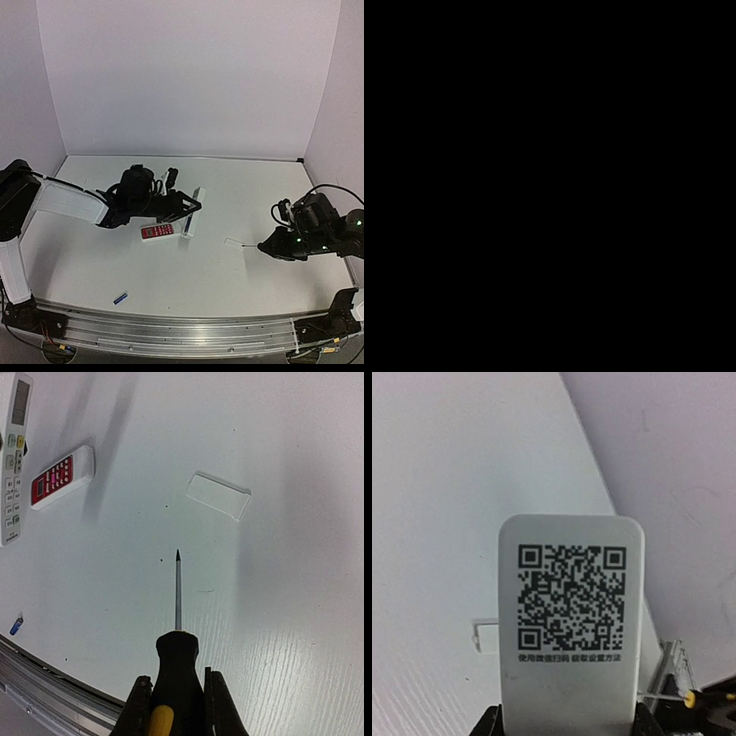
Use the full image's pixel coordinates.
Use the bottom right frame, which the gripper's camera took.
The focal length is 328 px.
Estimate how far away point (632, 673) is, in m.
0.082
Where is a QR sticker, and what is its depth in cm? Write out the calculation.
Pixel: (570, 617)
Edge pixels: (518, 597), (624, 597)
Size in the image = 624 − 518 = 106 px
Actual size ≈ 2.6 cm
Distance from the camera = focal length × actual size / size in the image = 328 × 2.6 / 106 = 8.0 cm
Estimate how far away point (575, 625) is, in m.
0.081
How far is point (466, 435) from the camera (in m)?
0.301
